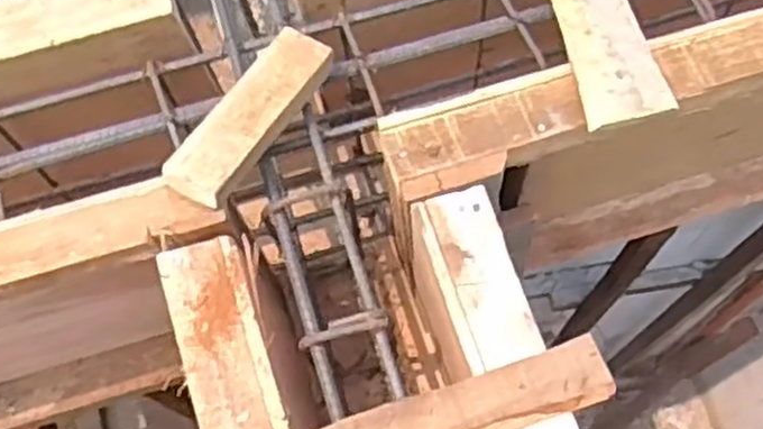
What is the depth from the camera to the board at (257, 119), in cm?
75.0
